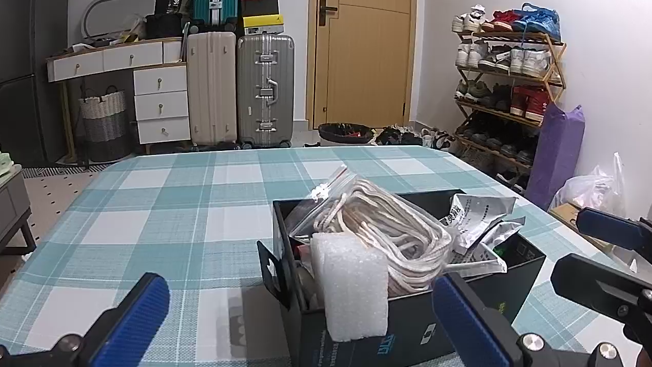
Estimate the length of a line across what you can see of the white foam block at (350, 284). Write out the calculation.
Physical size ~ 2.6 cm
Edge pixels: (320, 288), (388, 281)
Apparent size = sqrt((388 - 320)**2 + (288 - 281)**2) = 68 px
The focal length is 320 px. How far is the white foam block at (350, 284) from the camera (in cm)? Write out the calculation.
Distance from the camera = focal length * physical size / apparent size = 320 * 2.6 / 68 = 12.2 cm
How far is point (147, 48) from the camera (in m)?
1.59
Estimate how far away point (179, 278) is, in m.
0.26
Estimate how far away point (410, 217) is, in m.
0.20
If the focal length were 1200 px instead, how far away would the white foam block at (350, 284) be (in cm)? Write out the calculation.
Distance from the camera = focal length * physical size / apparent size = 1200 * 2.6 / 68 = 45.9 cm
